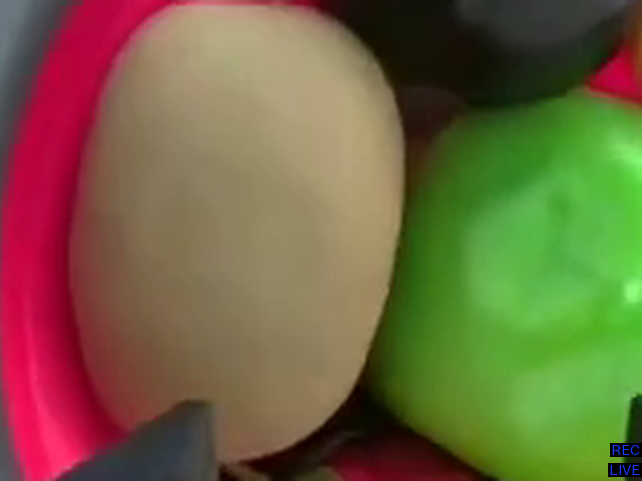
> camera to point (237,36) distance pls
I'd say 137 millimeters.
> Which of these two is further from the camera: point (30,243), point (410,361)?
Point (410,361) is the more distant one.
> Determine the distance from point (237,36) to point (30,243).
41 millimeters
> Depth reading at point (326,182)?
132 millimeters.
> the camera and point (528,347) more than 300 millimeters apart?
Nope.
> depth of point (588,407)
Somewhere near 145 millimeters.
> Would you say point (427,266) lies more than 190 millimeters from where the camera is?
Nope.
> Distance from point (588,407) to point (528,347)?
That's roughly 14 millimeters.
